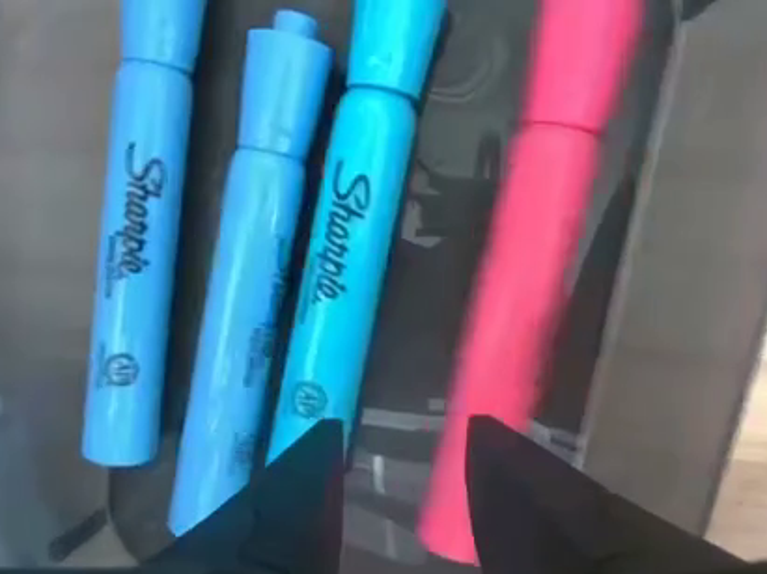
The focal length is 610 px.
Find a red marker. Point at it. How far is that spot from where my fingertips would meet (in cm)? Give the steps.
Where the fingertips would meet: pixel (408, 442), depth ~ 10.9 cm
Red marker: pixel (542, 222), depth ~ 11.5 cm
Ahead = object depth - fingertip depth = 11.5 - 10.9 = 0.6 cm
Right of the fingertips ~ 2.6 cm
Down from the fingertips ~ -4.1 cm
Distance = sqrt(ahead**2 + right**2 + down**2) = sqrt(0.6**2 + 2.6**2 + (-4.1)**2) = 4.9 cm
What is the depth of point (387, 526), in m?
0.158
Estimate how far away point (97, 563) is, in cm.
17.2
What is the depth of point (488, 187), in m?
0.137
